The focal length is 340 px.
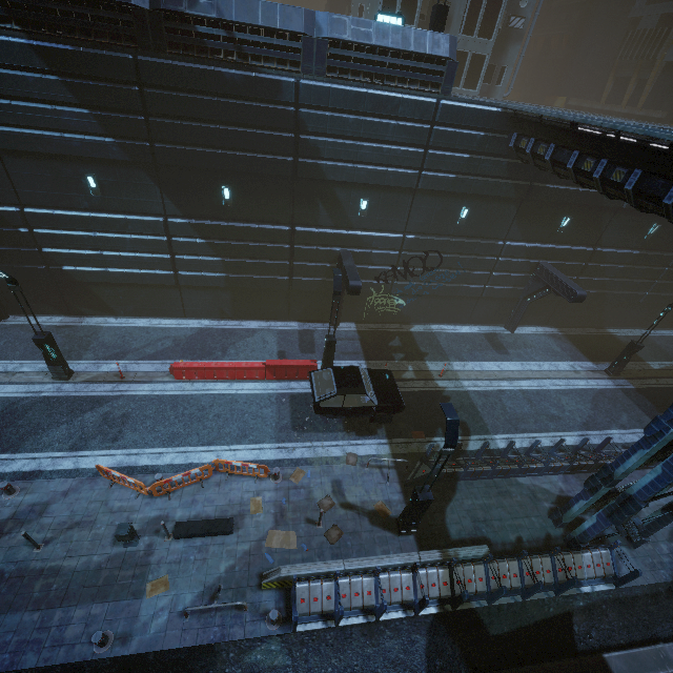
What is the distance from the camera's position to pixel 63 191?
14922 mm

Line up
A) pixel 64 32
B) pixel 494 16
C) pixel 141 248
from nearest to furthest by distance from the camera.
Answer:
pixel 64 32 < pixel 141 248 < pixel 494 16

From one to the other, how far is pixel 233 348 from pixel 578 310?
23119 millimetres

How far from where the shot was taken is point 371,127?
48.2 feet

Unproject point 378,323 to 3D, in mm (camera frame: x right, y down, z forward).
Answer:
(2679, -848, 21703)

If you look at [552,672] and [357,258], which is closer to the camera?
[552,672]

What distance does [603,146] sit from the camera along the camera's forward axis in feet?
35.3

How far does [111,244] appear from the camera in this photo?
16391 mm

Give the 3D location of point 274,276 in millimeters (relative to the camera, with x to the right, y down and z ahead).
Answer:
(-3408, -3349, 18641)

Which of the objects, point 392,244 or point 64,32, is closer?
point 64,32

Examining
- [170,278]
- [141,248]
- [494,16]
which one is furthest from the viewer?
[494,16]

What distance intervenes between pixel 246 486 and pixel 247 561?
2.45 meters

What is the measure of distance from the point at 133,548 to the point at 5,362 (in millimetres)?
11697

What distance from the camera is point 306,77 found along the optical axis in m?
13.6

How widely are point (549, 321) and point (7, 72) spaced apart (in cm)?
3041

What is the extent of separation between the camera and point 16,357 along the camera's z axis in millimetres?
15953

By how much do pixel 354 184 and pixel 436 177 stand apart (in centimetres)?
400

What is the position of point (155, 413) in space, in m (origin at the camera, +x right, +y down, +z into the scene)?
(-7.77, 3.31, 14.42)

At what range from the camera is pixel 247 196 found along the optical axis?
16.0 metres

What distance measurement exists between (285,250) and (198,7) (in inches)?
375

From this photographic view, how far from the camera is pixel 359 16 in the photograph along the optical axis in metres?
30.7

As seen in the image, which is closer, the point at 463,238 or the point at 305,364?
the point at 305,364

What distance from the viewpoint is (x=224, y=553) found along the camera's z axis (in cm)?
1069
